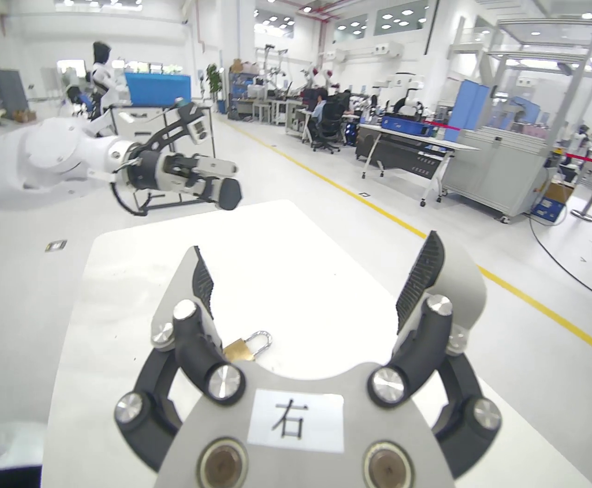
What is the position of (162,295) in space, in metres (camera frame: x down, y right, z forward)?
(0.108, -0.279, 0.459)

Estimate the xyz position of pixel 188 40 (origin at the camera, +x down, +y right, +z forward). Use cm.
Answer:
(-528.0, -279.2, 513.4)

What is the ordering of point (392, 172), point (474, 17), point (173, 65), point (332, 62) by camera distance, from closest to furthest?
point (392, 172) < point (474, 17) < point (173, 65) < point (332, 62)

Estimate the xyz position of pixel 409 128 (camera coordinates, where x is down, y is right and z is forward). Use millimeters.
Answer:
(-1379, 1366, 2489)

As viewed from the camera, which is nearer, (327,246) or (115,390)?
(115,390)

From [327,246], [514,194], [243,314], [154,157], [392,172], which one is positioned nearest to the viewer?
[154,157]

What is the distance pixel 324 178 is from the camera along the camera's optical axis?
3096 mm

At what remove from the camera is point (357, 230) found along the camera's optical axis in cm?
202.4

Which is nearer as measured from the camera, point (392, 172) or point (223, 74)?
point (392, 172)

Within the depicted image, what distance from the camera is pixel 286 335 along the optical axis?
38.9 cm

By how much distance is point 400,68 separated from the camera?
17.266 feet

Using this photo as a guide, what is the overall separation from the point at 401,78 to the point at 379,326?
4309 millimetres

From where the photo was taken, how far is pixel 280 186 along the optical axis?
280.0cm

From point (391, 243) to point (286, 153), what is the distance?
295.6cm

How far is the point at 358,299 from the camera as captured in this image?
1.483ft

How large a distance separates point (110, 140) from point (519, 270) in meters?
2.516

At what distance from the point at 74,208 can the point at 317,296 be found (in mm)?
3072

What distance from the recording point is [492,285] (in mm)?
1521

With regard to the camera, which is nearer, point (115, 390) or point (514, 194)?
point (115, 390)

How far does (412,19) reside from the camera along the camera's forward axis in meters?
4.614

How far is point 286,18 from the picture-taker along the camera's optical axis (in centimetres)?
521.3

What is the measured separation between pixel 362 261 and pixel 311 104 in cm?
453.0

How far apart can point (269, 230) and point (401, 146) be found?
279.3cm
